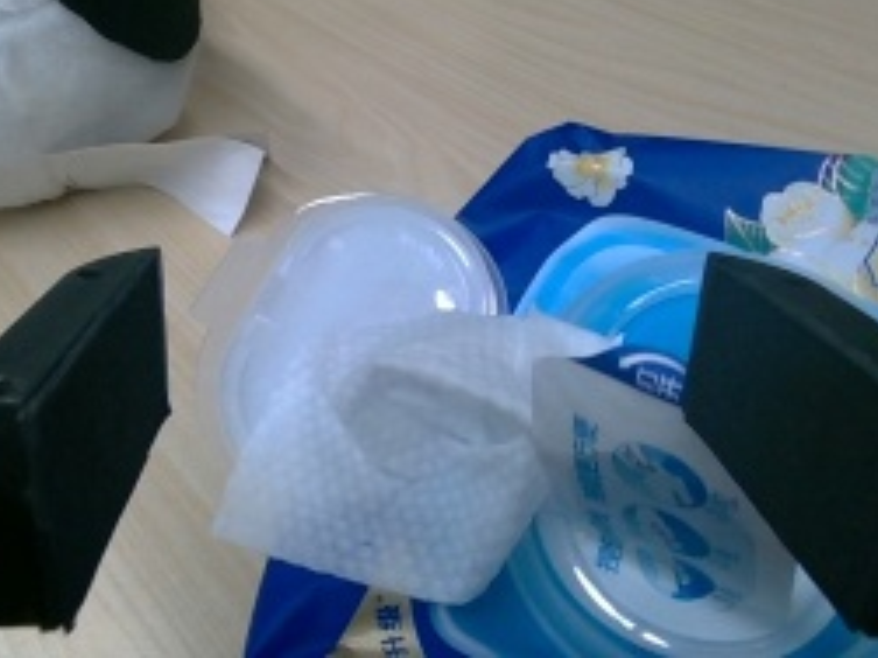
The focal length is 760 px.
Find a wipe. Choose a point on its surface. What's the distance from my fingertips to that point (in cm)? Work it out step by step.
Where the fingertips would meet: at (413, 282), depth: about 11.2 cm
Wipe: at (386, 477), depth: about 15.2 cm
Forward = object depth - fingertip depth = 15.2 - 11.2 = 4.0 cm
Right of the fingertips: about -0.2 cm
Down from the fingertips: about 4.2 cm
Distance = sqrt(forward^2 + right^2 + down^2) = sqrt(4.0^2 + (-0.2)^2 + 4.2^2) = 5.8 cm
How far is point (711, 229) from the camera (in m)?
0.189
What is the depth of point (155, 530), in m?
0.200
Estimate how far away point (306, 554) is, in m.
0.146
